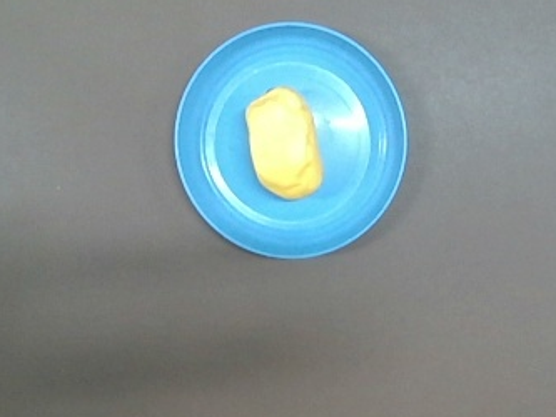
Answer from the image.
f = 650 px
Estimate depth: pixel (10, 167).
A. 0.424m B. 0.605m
B

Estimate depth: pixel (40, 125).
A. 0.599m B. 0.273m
A

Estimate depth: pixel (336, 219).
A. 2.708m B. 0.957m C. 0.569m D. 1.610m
C

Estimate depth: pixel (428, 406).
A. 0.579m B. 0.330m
A

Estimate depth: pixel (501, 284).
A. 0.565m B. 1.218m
A

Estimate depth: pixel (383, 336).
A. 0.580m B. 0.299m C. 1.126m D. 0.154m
A

